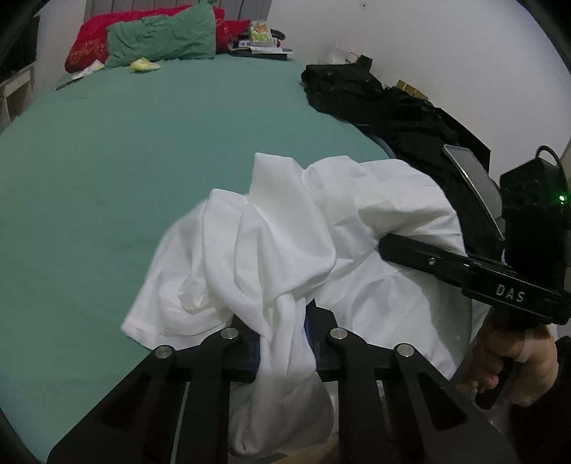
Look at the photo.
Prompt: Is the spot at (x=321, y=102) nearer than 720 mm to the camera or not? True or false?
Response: true

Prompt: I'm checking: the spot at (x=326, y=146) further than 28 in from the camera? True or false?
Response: false

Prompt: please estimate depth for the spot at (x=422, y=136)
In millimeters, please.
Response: The spot at (x=422, y=136) sits about 413 mm away.

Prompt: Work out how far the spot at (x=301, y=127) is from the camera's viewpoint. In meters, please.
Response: Estimated at 0.398 m.

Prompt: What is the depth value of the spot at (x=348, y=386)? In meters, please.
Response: Its depth is about 0.053 m.

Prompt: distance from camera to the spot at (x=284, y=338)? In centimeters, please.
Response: 7.8 cm or so.

